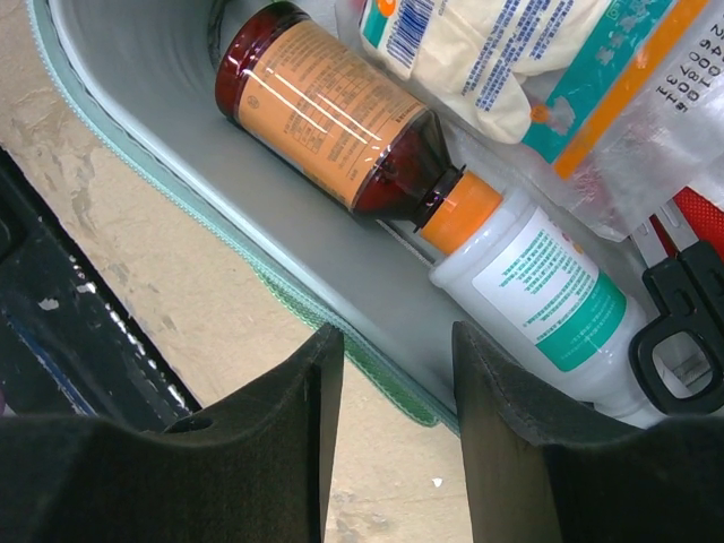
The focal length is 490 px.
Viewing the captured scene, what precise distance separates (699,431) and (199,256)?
241 mm

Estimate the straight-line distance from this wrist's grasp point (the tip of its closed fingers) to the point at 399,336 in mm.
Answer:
4

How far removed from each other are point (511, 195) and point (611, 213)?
0.03 meters

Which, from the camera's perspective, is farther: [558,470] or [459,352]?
[459,352]

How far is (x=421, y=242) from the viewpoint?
7.73 inches

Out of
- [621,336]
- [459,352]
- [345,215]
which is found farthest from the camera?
[345,215]

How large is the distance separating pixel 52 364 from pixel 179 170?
0.21 m

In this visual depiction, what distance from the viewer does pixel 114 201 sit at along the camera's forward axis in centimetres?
25.5

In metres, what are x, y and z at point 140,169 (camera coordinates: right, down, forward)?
(-0.060, -0.028, 0.140)

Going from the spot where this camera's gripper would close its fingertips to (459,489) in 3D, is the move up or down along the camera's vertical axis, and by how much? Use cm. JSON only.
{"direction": "down", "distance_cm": 9.3}

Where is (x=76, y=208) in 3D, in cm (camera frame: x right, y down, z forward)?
(-14.6, -3.2, 26.4)

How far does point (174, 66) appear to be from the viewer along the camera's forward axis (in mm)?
174

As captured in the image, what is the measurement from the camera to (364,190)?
159 millimetres

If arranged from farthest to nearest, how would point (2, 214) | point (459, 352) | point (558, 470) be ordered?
point (2, 214), point (459, 352), point (558, 470)

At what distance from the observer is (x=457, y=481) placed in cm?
24.4

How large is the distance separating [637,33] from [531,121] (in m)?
0.04

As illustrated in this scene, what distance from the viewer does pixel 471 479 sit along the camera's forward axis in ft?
0.35

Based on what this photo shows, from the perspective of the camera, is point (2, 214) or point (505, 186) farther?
point (2, 214)

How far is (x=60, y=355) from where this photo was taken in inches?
11.54

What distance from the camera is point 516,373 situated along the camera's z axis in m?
0.10

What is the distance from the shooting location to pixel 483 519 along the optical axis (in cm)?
9.1

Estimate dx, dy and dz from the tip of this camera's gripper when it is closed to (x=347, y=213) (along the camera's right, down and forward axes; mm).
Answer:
(-16, -39, 32)

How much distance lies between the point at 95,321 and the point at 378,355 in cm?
20.4

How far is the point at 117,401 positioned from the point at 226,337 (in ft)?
0.29

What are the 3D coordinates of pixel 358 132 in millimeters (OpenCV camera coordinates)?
(-1, -43, 154)

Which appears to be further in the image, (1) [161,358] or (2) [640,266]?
(1) [161,358]

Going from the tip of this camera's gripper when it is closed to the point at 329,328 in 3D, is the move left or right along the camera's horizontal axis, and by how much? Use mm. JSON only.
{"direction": "left", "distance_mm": 20}
